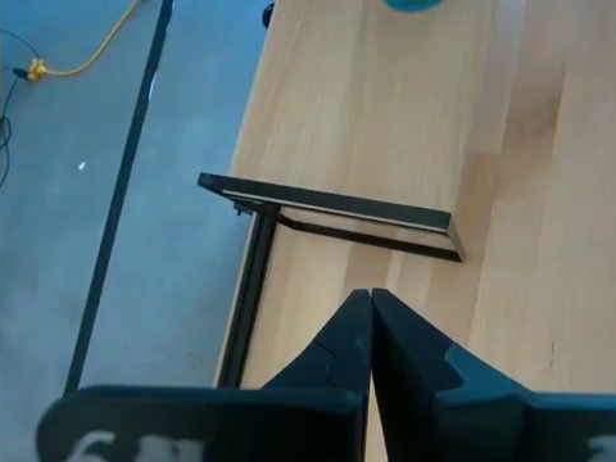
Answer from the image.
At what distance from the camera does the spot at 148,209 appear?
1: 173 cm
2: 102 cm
1
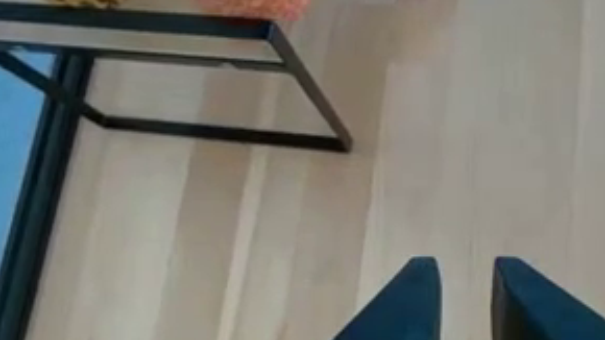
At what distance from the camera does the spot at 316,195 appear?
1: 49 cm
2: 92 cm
1
